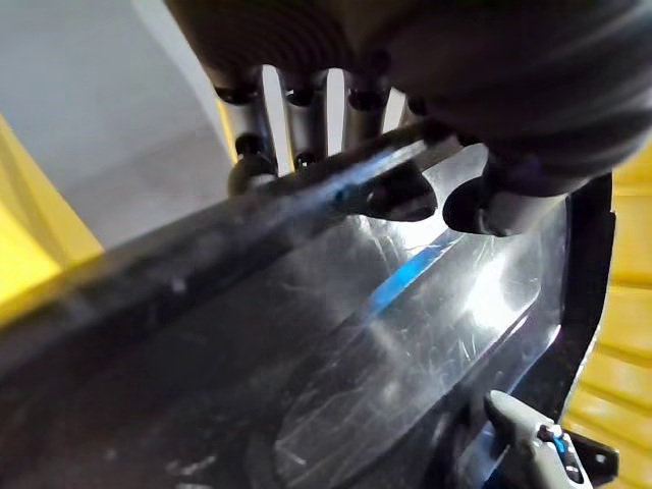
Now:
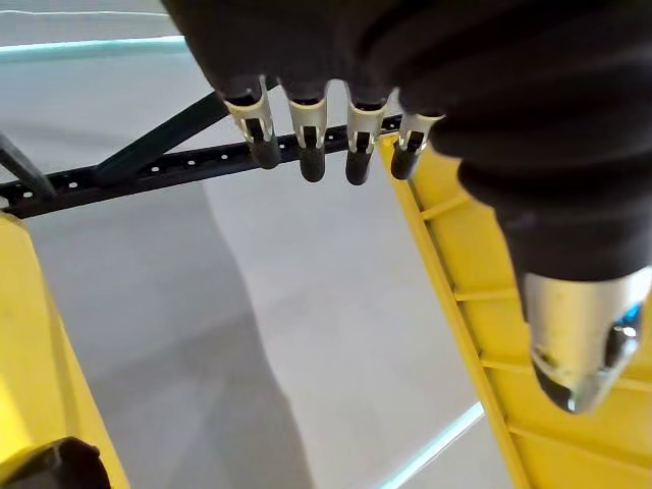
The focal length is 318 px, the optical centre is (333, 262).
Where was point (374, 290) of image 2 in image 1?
hidden
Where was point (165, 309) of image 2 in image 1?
[124, 109]
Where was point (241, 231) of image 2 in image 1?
hidden
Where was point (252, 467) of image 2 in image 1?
hidden
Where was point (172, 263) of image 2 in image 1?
[120, 57]
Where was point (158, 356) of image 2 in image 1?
[130, 158]
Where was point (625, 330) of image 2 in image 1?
moved
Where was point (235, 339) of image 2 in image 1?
[207, 146]
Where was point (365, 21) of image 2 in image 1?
on the gripper
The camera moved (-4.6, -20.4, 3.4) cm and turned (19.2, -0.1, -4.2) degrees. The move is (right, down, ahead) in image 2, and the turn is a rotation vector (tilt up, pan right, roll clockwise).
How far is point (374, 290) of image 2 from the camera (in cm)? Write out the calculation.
Same point in image 1: hidden, so can't triangulate
Depth ≈ 90.8 cm
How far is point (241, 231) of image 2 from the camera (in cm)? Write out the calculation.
Same point in image 1: hidden, so can't triangulate
Depth ≈ 77.2 cm
